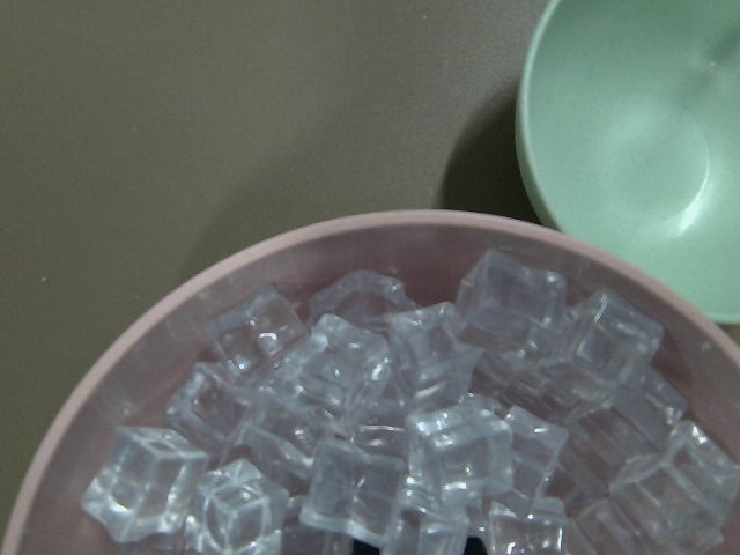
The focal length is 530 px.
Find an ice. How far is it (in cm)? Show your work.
Location: (140, 494)
Edge pixels: (105, 465), (186, 507)
Size in pixels = √((186 - 105)² + (507 - 465)²) = 91 px
Actual size ≈ 2.6 cm
Depth = focal length · actual size / size in pixels = 530 · 2.6 / 91 = 15.1 cm
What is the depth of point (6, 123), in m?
0.225
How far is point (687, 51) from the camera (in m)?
0.213
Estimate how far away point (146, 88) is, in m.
0.226
